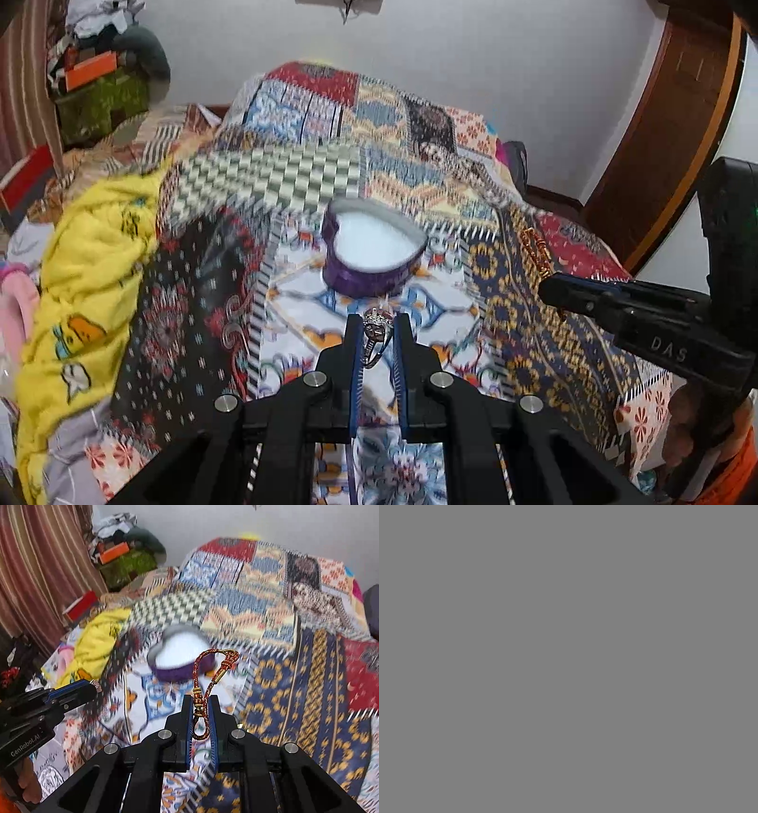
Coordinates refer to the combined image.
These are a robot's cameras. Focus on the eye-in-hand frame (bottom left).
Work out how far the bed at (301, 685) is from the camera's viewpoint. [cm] 20.6 cm
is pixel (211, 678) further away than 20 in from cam No
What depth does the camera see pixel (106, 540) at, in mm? 1205 mm
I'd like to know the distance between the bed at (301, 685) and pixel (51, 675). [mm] 1034 mm
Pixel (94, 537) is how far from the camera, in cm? 145.5 cm
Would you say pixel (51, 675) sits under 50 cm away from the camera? No
